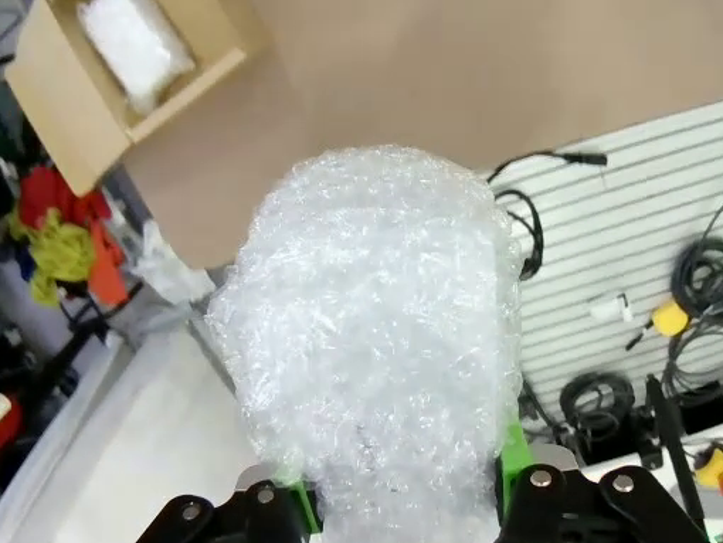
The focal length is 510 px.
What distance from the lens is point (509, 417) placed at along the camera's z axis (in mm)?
116

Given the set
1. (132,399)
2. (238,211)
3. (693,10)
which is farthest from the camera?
(132,399)

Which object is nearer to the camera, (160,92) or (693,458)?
(160,92)

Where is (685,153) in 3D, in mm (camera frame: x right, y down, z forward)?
(484, -180, 655)

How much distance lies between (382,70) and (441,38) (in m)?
0.077

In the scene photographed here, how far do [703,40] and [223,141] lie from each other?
60.4cm

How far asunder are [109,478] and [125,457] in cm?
9.8

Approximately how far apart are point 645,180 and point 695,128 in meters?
0.115

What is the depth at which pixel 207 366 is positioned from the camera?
1978 millimetres

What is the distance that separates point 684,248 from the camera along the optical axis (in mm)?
732

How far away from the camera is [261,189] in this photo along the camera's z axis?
2.160 feet

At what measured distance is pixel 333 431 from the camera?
11.0 centimetres

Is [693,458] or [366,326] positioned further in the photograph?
[693,458]

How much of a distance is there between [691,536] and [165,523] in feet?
0.352

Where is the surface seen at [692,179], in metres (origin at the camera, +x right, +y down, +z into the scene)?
(0.508, -0.145, 0.673)

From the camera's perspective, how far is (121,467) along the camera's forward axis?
1.402 metres

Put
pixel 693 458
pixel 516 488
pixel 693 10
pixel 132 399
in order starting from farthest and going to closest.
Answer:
pixel 132 399
pixel 693 458
pixel 693 10
pixel 516 488

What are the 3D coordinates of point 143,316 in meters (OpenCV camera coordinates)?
(-0.881, 0.179, 1.955)

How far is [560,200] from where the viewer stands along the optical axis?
731 mm

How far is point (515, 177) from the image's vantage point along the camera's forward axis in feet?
2.380

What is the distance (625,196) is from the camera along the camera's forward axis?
0.709m

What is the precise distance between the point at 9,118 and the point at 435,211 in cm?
187.1

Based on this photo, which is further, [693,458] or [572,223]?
[693,458]
